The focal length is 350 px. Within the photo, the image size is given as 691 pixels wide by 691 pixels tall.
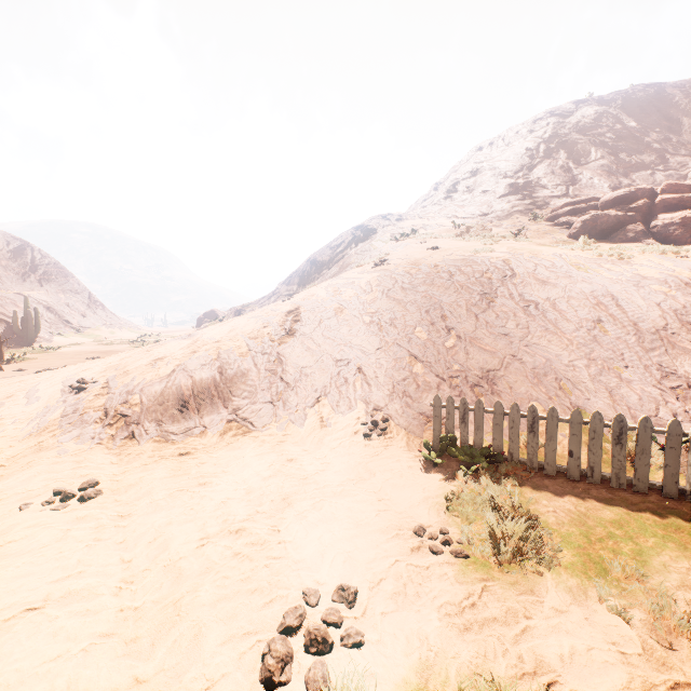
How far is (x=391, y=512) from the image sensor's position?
421 centimetres

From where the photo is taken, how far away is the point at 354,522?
13.1ft

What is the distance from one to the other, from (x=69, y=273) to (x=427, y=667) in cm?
5686

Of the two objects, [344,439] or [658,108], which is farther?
[658,108]

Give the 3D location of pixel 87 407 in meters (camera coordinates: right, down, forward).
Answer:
(-5.01, 1.21, 6.73)

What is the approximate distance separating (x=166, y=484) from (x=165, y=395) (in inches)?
101

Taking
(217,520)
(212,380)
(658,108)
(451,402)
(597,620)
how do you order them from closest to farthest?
(597,620) < (217,520) < (451,402) < (212,380) < (658,108)

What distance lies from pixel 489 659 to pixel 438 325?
7.34m

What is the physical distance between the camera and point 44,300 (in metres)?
38.7

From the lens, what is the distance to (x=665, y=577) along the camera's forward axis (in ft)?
10.2

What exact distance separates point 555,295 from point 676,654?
8413mm

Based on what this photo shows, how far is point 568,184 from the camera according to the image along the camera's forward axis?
25.6 metres

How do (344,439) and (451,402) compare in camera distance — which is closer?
(451,402)

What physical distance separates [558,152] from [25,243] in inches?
2271

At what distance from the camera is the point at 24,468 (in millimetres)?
5355

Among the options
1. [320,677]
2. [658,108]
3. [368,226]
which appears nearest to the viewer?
[320,677]

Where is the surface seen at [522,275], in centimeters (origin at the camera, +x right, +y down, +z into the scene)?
(519, -205, 1016)

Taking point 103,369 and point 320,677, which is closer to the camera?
point 320,677

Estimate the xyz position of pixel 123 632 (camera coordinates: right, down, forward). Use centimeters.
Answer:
(-169, 219, 264)

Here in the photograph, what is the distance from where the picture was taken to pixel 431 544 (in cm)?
354

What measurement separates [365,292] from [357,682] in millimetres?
9764

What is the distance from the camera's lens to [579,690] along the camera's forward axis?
2.19 metres

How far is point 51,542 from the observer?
12.2 ft
